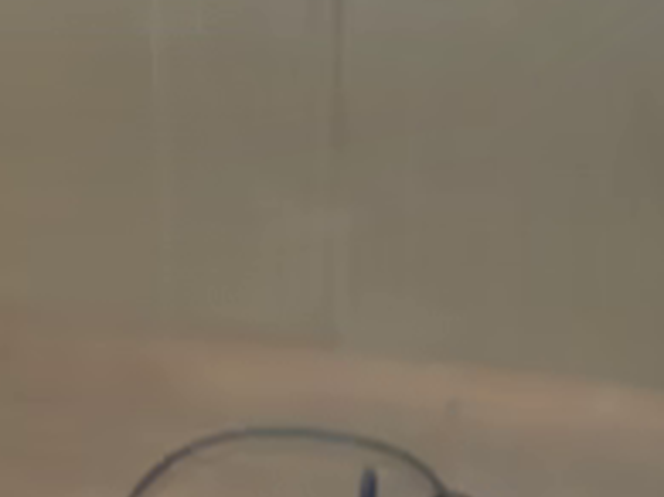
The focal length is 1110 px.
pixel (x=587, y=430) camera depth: 78.8 cm.
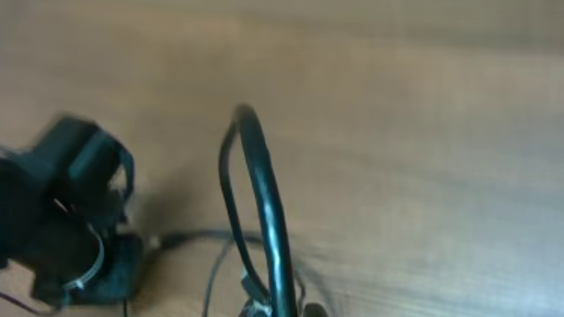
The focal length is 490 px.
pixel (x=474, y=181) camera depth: 48.0 cm.
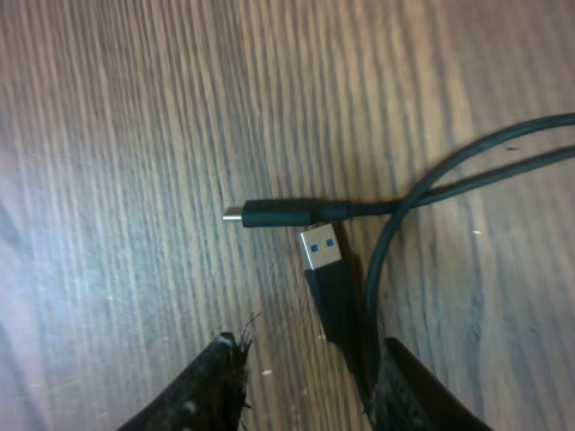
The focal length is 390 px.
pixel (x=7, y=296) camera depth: 14.9 cm.
